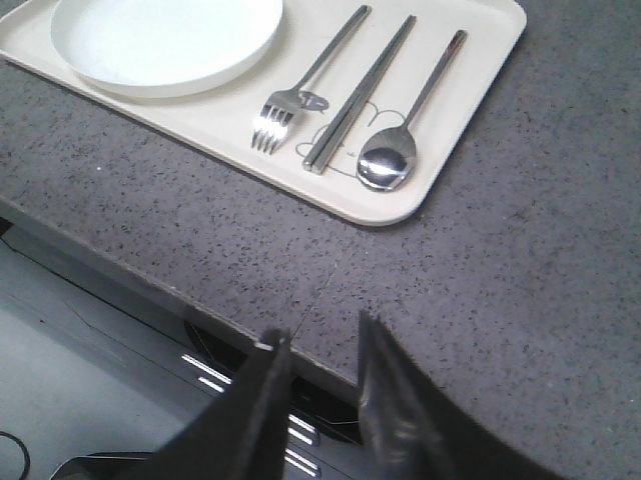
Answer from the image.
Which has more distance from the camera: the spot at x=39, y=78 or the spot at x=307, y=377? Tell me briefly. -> The spot at x=39, y=78, by depth.
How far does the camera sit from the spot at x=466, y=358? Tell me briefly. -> Maybe 26.3cm.
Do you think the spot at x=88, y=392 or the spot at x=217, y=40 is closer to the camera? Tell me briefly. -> Pretty sure it's the spot at x=217, y=40.
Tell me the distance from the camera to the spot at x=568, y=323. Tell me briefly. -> I'd say 27.3cm.
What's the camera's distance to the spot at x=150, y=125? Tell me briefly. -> 35.3cm from the camera.
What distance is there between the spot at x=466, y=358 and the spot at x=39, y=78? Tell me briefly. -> approx 37.0cm
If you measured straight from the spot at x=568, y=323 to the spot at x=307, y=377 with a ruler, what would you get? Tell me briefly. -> Around 14.6cm.
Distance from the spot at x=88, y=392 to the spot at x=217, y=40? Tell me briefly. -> That's roughly 90.1cm.
